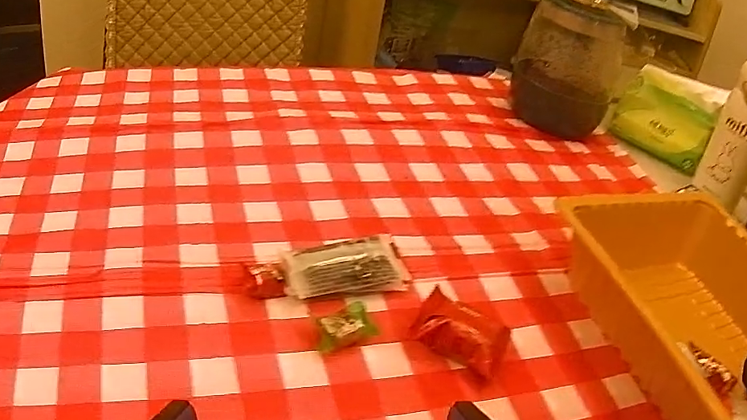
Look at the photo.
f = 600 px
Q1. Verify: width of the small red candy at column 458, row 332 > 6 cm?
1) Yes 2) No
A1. 2

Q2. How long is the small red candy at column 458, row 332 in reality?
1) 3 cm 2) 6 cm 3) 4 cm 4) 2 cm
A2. 2

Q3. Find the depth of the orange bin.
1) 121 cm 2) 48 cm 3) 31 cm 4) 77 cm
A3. 2

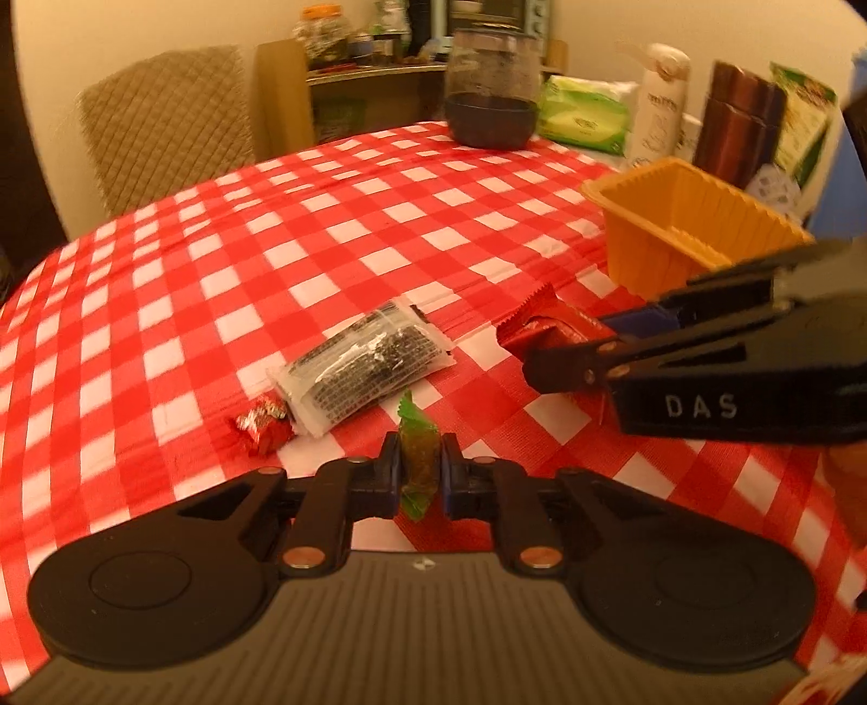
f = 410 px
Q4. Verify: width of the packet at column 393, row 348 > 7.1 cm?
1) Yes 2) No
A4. 2

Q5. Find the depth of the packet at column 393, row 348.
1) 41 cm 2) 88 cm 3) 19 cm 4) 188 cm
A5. 3

